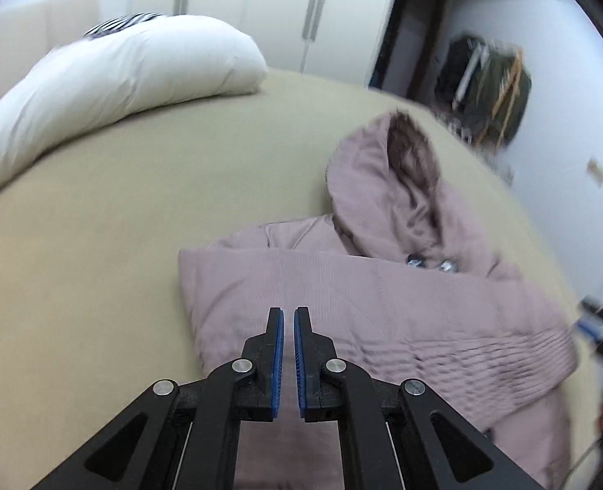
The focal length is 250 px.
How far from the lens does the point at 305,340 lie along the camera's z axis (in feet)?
0.309

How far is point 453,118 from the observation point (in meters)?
1.751

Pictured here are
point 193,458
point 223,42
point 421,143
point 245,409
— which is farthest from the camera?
point 223,42

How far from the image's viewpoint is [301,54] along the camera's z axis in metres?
1.511

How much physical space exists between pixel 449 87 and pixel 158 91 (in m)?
2.377

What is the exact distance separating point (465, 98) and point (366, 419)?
2470mm

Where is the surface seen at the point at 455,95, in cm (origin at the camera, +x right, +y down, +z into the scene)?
(138.2, -133.9, 168.3)

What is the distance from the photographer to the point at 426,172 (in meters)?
0.357

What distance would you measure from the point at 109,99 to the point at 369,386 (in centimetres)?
66.0

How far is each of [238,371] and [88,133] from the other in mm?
642

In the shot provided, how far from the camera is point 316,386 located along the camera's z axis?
0.233 feet

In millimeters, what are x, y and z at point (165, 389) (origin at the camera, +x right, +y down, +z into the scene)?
(-42, 45, 62)

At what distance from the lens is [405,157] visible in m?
0.387

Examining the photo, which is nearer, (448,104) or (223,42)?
(223,42)

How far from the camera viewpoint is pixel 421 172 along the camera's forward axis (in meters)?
0.365

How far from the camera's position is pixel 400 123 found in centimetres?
38.2

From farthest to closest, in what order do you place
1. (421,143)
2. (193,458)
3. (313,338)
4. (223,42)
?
(223,42), (421,143), (313,338), (193,458)

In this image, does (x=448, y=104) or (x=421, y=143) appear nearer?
(x=421, y=143)

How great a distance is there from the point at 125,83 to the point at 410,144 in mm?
617

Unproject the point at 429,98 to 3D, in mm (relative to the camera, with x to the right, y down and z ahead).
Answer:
(1294, -1480, 2033)

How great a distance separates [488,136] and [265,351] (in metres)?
2.477

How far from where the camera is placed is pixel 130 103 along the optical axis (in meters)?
0.423
